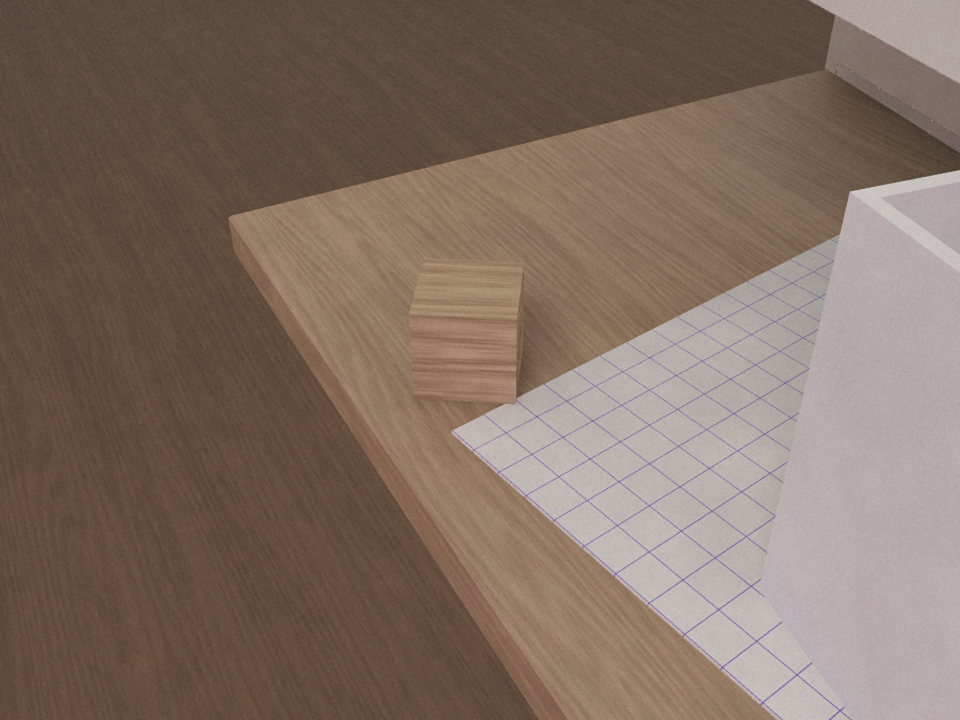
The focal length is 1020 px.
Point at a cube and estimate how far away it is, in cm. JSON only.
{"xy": [467, 330], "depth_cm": 45.9}
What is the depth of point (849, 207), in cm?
29.1
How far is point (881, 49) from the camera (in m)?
0.723
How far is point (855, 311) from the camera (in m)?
0.299
